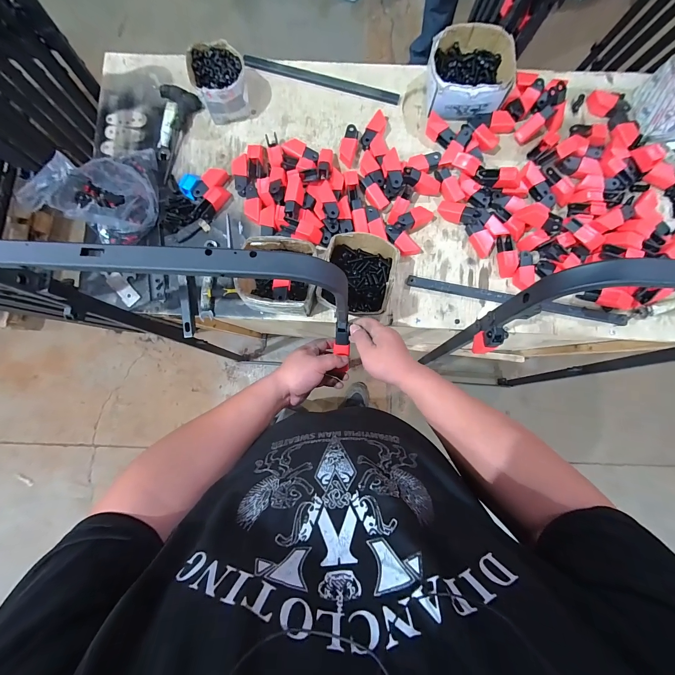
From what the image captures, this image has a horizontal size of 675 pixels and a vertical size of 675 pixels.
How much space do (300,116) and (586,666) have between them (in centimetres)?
91.4

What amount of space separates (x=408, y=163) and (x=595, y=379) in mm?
1535

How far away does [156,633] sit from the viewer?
0.175 metres

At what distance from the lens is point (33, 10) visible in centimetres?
56.0

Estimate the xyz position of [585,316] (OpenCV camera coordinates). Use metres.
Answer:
(0.533, -0.045, 0.637)

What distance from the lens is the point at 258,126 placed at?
0.702 meters

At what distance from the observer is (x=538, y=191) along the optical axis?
0.671 m

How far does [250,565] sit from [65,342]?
1.759 m

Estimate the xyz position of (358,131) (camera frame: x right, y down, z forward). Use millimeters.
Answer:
(48, -469, 677)

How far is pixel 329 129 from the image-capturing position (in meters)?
0.704

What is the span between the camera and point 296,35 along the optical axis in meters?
1.687

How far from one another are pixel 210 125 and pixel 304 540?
2.819 ft

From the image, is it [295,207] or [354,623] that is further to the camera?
[295,207]

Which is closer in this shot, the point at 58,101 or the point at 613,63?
the point at 58,101

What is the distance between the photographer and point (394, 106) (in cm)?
70.6

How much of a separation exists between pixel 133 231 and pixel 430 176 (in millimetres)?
659

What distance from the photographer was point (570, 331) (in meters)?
0.658

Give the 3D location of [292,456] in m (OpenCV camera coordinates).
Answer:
(-0.047, 0.126, 0.315)

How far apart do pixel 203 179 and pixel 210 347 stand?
0.535 meters

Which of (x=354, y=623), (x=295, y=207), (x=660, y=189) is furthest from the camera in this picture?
(x=660, y=189)

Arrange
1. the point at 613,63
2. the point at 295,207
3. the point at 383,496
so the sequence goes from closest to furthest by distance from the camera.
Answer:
the point at 383,496
the point at 295,207
the point at 613,63

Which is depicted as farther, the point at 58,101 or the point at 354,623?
the point at 58,101

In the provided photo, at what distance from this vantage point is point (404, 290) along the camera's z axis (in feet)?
2.151
